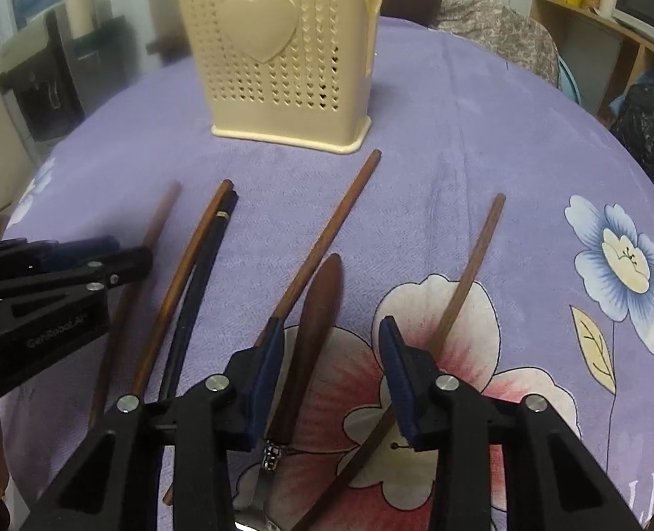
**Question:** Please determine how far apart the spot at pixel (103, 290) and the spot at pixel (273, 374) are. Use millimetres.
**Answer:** 70 millimetres.

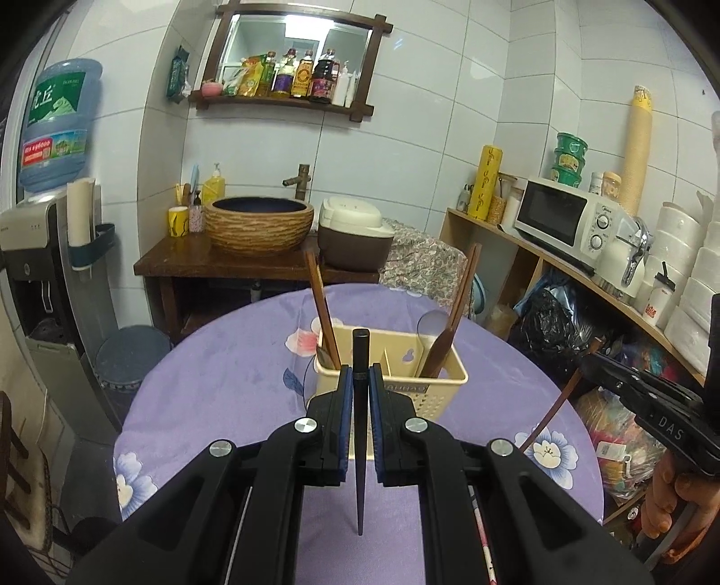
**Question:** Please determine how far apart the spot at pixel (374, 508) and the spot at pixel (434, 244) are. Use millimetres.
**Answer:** 799 millimetres.

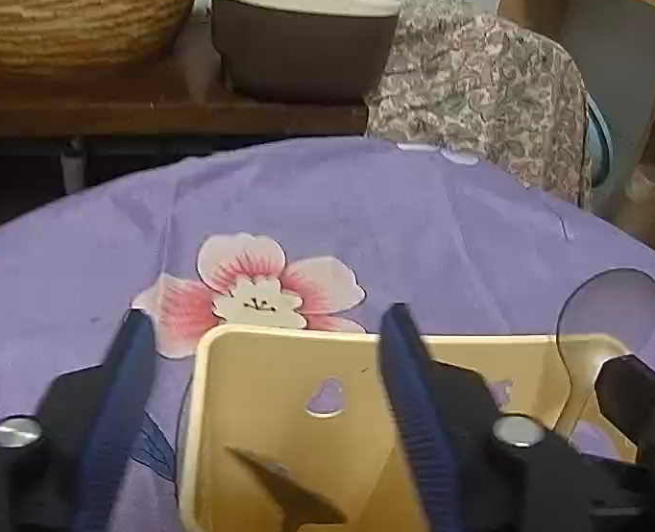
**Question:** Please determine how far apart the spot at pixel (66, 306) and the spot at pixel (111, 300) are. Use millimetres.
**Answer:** 31 millimetres.

